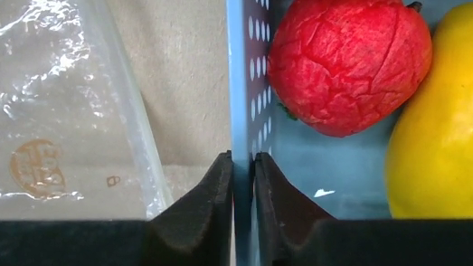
Q1. How deep is the red fruit at (353,56) relative to the fingertips, in the gripper's pointing direction (centimetres)?
A1. ~2.8 cm

Q2. How far should the hand move laterally to line up with the red fruit at (353,56) (centimetres)?
A2. right by 4.0 cm

